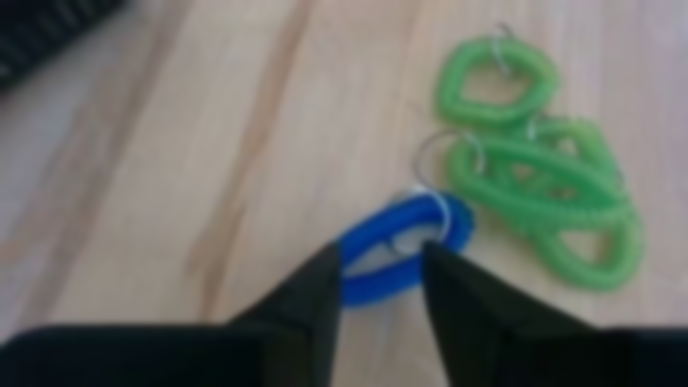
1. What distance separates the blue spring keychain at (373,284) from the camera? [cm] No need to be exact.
roughly 12 cm
